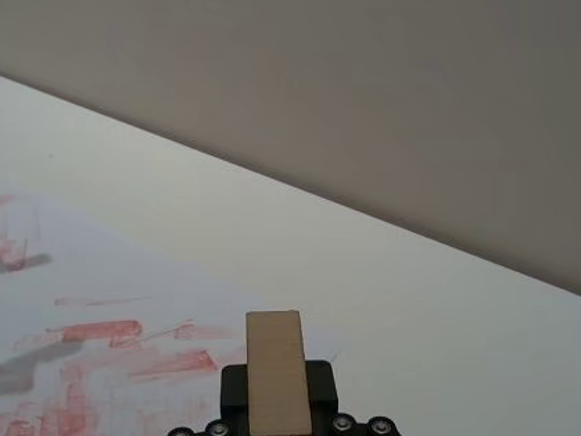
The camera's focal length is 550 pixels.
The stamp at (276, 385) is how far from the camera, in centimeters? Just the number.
15.1

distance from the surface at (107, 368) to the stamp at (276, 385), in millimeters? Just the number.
158

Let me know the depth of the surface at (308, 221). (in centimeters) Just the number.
40.1

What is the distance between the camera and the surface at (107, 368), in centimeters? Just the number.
27.5

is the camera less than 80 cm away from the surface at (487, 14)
Yep

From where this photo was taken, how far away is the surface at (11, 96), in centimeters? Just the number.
57.6

